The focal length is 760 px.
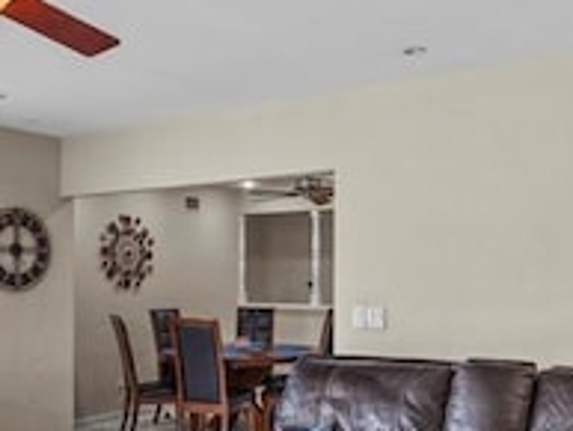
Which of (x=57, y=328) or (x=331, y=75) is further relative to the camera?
(x=57, y=328)

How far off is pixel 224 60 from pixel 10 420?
121 inches

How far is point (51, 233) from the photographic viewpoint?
560cm

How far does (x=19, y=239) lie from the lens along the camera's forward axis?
535 centimetres

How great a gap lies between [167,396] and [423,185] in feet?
10.1

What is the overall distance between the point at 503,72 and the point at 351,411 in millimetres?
1839

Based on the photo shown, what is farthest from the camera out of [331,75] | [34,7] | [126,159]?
[126,159]

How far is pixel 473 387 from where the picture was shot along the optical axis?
3125 mm

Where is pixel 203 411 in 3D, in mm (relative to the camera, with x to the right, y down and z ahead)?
(-656, 1544, 5797)

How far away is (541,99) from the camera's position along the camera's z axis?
3.75 m

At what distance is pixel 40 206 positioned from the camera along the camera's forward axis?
218 inches

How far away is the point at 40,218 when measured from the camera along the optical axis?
552cm

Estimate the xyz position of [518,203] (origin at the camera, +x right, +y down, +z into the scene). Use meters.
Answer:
(1.13, -0.05, 3.77)

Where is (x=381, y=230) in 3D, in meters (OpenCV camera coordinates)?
(0.52, 0.09, 4.19)

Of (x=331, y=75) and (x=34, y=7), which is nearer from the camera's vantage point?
(x=34, y=7)

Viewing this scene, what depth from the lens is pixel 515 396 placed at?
3036 mm

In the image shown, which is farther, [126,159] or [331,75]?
[126,159]

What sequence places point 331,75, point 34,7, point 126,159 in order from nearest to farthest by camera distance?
1. point 34,7
2. point 331,75
3. point 126,159

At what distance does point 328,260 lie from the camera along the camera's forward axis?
8.22m

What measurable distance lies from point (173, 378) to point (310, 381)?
9.63 feet

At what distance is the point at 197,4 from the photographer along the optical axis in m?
3.02

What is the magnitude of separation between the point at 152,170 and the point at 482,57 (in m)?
2.37

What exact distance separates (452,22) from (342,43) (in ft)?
1.67
